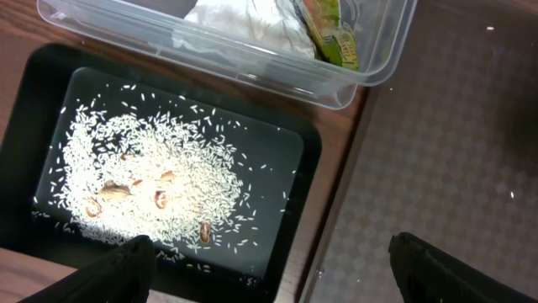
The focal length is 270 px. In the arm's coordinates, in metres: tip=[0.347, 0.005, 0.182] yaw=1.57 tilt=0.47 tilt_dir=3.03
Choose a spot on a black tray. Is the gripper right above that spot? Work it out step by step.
Black tray: at (68, 75)
Going straight down, the gripper lands at: (258, 186)
Offset right in the image ≈ -0.194 m
Offset up in the image ≈ 0.110 m
Image right, in the arm's axes = (cos(yaw), sin(yaw)) = (cos(1.57), sin(1.57)) = (0.001, 1.000)
Image up, in the arm's axes = (-sin(yaw), cos(yaw)) = (-1.000, 0.001)
Move = offset right × image right + offset up × image up = -0.194 × (0.001, 1.000) + 0.110 × (-1.000, 0.001) = (-0.110, -0.194) m
Goal = tip + move = (0.347, 0.005) + (-0.110, -0.194) = (0.237, -0.189) m
Distance to move = √((-0.110)² + (-0.194)²) = 0.223 m
Lined up (within 0.02 m)? 0.223 ≥ 0.02, so no
